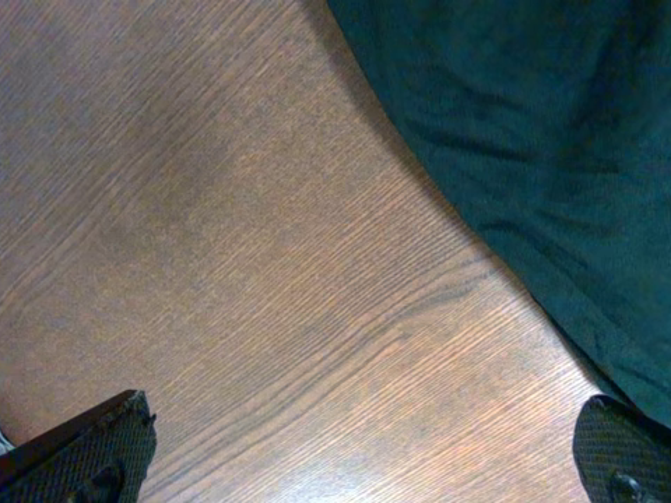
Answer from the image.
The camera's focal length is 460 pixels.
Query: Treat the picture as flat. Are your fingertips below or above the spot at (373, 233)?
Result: below
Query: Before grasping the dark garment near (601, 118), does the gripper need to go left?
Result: no
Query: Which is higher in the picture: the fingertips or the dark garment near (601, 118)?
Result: the dark garment near (601, 118)
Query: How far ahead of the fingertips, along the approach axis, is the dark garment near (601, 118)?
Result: 0.172 m
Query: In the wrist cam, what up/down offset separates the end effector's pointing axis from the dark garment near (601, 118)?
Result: up by 0.036 m
